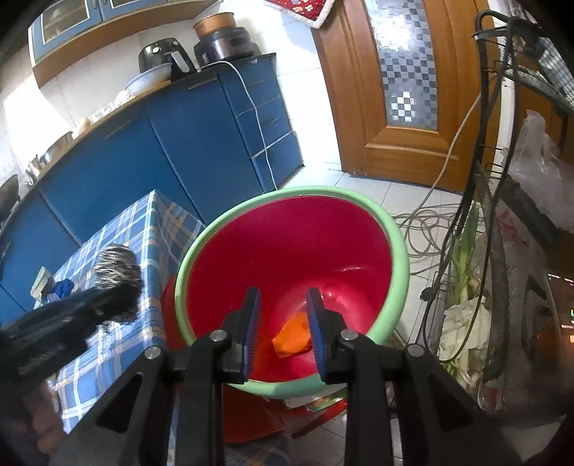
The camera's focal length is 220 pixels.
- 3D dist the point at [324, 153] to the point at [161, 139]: 942 millimeters
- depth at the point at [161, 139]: 676 millimeters
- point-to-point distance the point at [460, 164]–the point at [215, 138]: 1158 millimeters
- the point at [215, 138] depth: 866 millimeters
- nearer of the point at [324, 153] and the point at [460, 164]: the point at [460, 164]
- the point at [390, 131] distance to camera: 880 millimeters
